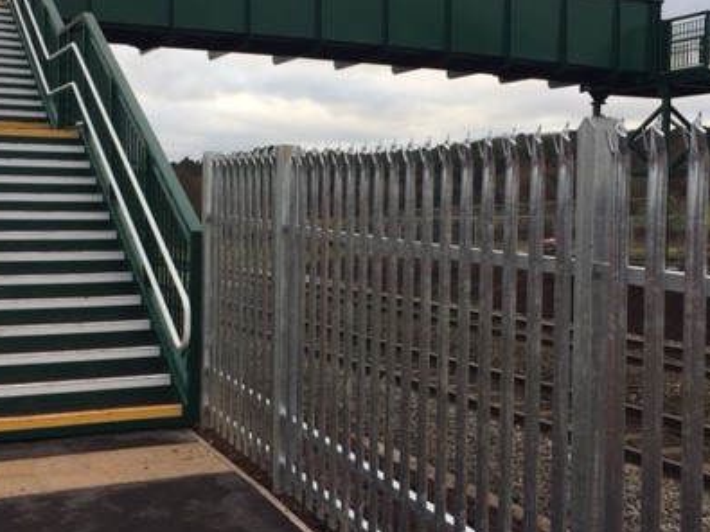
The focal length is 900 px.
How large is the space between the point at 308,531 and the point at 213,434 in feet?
6.67

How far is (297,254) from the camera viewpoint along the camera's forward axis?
204 inches

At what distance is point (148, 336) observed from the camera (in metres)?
7.42

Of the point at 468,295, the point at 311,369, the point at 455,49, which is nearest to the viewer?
the point at 468,295

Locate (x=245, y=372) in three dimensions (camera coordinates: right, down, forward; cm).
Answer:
(-75, 72, 614)

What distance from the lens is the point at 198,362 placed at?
6.86 metres

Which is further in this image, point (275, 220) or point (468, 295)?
point (275, 220)

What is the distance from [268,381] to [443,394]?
207 centimetres

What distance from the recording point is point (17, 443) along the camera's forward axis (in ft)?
20.6

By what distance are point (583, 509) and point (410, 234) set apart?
56.2 inches

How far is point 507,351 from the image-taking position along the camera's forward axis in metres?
3.52

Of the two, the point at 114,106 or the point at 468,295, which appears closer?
the point at 468,295

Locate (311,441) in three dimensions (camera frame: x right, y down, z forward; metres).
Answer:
(-0.25, 0.99, 5.15)

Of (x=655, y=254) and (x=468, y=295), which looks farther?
(x=468, y=295)

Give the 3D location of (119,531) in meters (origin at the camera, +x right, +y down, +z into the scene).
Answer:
(-1.24, 1.40, 4.78)

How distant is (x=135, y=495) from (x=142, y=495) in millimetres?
42

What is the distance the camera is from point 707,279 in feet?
8.37

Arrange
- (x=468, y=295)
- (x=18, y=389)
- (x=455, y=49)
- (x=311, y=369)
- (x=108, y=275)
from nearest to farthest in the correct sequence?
(x=468, y=295) → (x=311, y=369) → (x=18, y=389) → (x=108, y=275) → (x=455, y=49)

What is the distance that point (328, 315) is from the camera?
4898mm

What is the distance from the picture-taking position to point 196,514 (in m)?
5.04

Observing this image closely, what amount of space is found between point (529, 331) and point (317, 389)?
197 centimetres

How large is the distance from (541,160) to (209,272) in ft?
13.4

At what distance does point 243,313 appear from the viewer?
6.11 m
